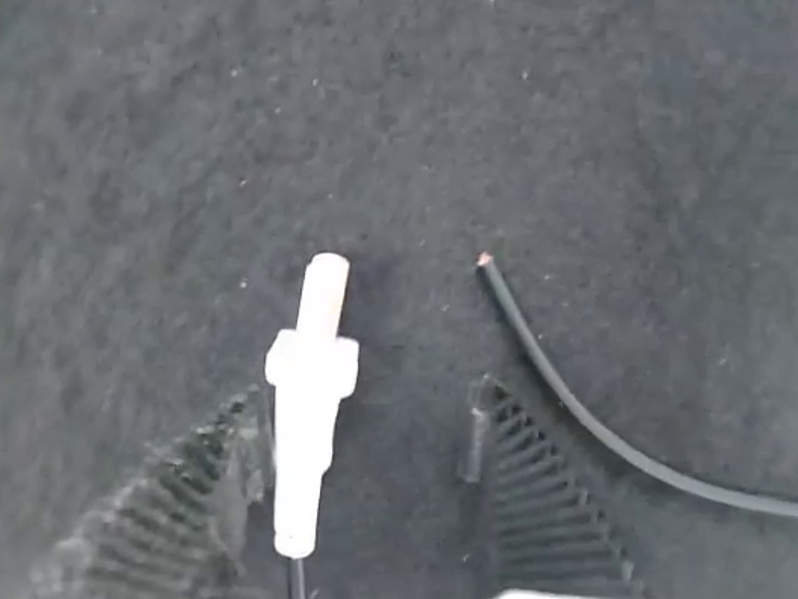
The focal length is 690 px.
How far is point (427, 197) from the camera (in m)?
0.127
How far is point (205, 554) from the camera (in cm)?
8.9
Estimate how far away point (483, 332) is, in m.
0.134
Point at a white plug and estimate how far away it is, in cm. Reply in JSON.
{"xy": [310, 398], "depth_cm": 11.5}
